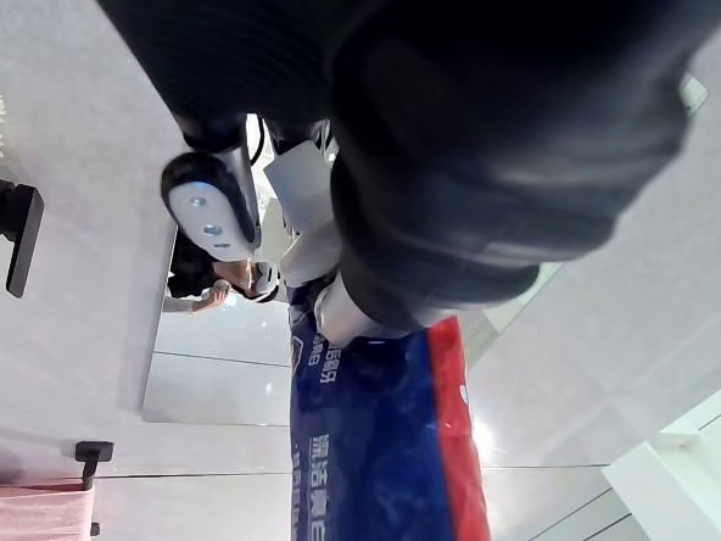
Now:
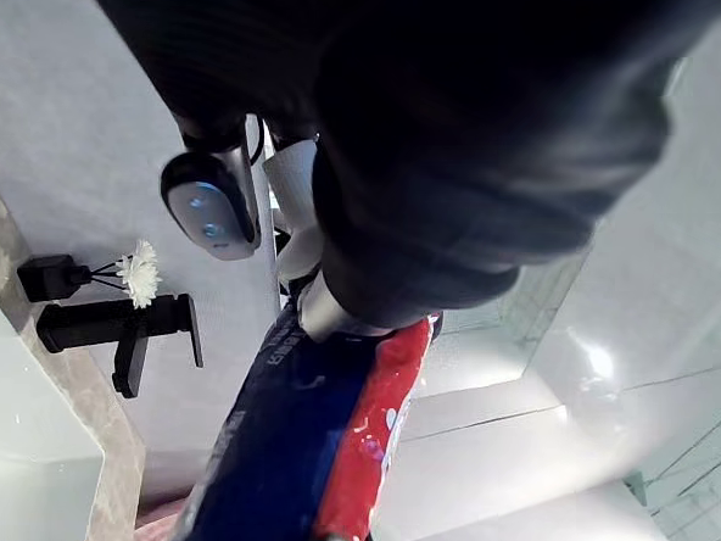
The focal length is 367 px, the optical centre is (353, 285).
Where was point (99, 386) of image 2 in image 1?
out of view
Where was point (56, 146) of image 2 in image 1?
out of view
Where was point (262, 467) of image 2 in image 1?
on the gripper
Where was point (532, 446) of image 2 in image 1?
hidden
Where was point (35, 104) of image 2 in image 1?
out of view
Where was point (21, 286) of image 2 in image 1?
out of view
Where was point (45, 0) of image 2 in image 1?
out of view
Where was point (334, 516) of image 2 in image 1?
moved
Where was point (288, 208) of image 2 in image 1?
on the gripper
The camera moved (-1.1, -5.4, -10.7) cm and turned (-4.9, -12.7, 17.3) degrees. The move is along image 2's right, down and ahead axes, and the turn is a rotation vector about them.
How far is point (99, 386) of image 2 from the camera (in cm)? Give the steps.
Same point in image 1: out of view, so can't triangulate
Depth ≈ 57.7 cm
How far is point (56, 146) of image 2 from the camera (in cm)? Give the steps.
Same point in image 1: out of view, so can't triangulate
Depth ≈ 38.2 cm
